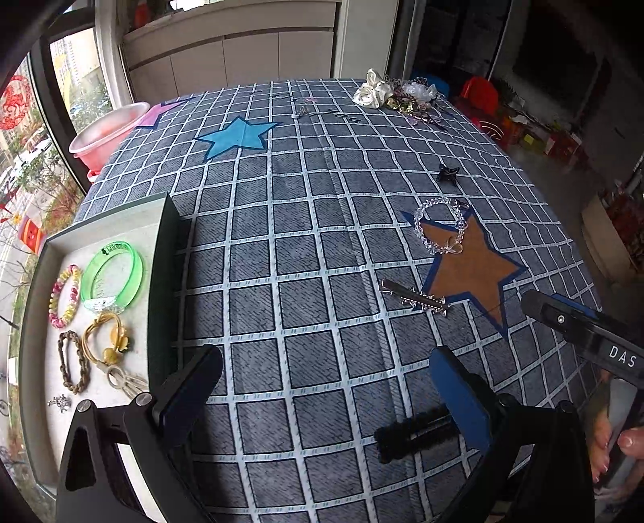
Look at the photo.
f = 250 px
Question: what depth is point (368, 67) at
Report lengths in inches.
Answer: 38.1 in.

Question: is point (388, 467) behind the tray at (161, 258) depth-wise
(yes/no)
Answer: No.

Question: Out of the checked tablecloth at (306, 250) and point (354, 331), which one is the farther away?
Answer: The checked tablecloth at (306, 250).

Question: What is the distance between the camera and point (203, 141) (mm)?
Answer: 295 mm.

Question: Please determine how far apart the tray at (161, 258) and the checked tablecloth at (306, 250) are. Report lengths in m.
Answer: 0.122 m.

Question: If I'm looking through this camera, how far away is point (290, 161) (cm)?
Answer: 26.9 cm.

